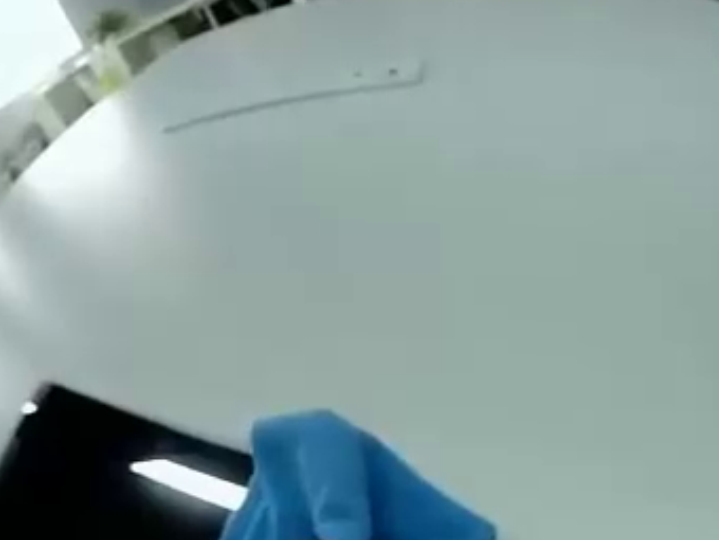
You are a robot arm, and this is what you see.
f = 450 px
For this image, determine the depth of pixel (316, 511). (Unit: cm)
The distance from the camera to pixel (316, 511) is 10.5 cm.
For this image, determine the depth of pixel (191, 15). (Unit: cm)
The distance from the camera to pixel (191, 15) is 352.2 cm.
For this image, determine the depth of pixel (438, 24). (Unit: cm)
The distance from the camera to pixel (438, 24) is 49.0 cm.
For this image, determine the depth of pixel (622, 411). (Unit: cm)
The distance from the camera to pixel (622, 411) is 13.2 cm.
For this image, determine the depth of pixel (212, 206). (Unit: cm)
The distance from the camera to pixel (212, 206) is 29.5 cm.
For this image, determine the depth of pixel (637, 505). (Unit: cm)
The distance from the camera to pixel (637, 505) is 10.9 cm.
